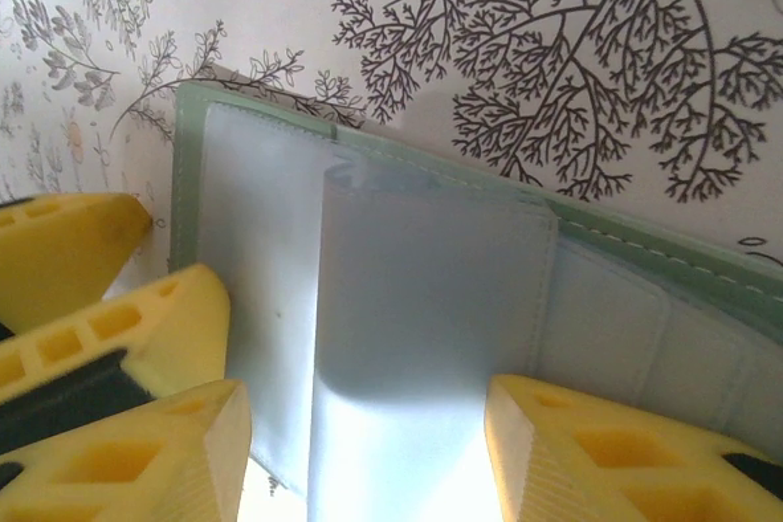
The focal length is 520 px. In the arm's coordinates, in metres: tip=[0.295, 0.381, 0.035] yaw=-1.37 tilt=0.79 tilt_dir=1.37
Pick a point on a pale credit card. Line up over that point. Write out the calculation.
Pale credit card: at (425, 323)
Going straight down, the gripper lands at: (402, 381)
Offset right in the image ≈ 0.005 m
Offset up in the image ≈ 0.012 m
Image right, in the arm's axes = (cos(yaw), sin(yaw)) = (cos(-1.37), sin(-1.37)) = (0.199, -0.980)
Image up, in the arm's axes = (-sin(yaw), cos(yaw)) = (0.980, 0.199)
Move = offset right · image right + offset up · image up = 0.005 · (0.199, -0.980) + 0.012 · (0.980, 0.199) = (0.013, -0.003) m
New position = tip + move = (0.295, 0.381) + (0.013, -0.003) = (0.308, 0.378) m
Distance to move = √(0.013² + (-0.003)²) = 0.013 m
Lined up before moving (within 0.02 m)? 0.013 < 0.02, so yes
